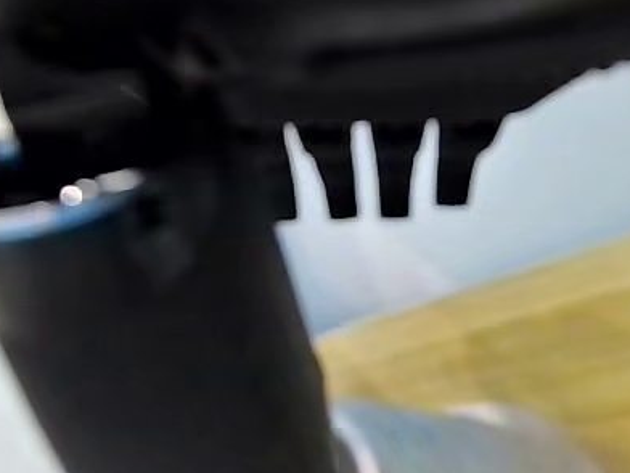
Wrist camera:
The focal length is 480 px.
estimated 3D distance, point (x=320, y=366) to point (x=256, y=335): 0.019 m
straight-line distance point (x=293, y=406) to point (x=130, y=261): 0.034 m
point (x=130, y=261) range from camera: 0.057 m
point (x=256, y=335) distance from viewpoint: 0.069 m
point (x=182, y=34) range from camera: 0.051 m
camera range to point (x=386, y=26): 0.050 m
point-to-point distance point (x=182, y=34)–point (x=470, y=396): 0.219 m
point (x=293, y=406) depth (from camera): 0.075 m
